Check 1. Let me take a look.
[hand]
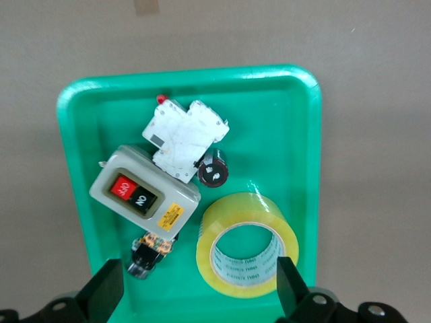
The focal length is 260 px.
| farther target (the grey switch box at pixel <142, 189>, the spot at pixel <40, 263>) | The spot at pixel <40, 263>. |
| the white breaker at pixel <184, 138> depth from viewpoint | 25.9 centimetres. |
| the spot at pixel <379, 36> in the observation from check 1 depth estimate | 27.2 centimetres. |
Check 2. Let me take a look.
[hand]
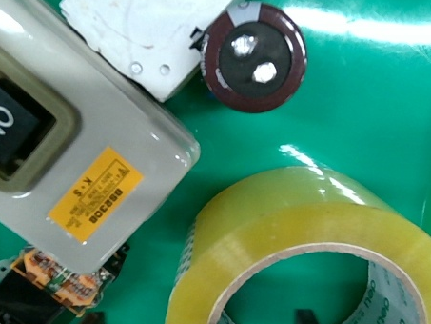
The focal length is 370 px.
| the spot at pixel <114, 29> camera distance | 11.8 centimetres. |
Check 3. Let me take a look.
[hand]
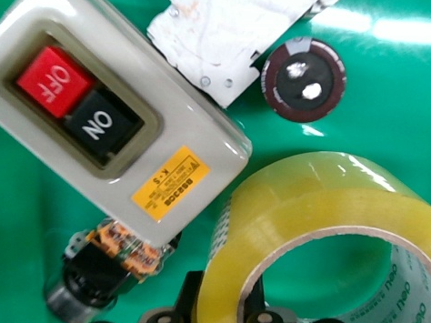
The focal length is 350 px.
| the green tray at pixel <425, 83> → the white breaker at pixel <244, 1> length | 10.1 centimetres. |
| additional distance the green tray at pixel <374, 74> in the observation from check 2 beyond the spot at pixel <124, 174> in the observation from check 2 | 4.1 centimetres. |
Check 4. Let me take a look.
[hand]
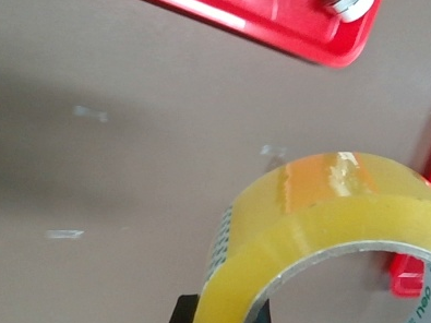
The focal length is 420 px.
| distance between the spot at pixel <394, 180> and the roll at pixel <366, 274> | 59.0 centimetres. |
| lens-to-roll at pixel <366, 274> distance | 65.9 centimetres. |
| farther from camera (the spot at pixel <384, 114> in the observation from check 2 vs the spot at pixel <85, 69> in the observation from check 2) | The spot at pixel <384, 114> in the observation from check 2. |
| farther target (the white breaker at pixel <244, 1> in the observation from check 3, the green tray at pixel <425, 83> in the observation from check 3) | The green tray. |
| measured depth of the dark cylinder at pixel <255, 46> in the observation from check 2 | 10.4 centimetres. |
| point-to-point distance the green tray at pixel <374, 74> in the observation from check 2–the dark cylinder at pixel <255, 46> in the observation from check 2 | 7.4 centimetres. |
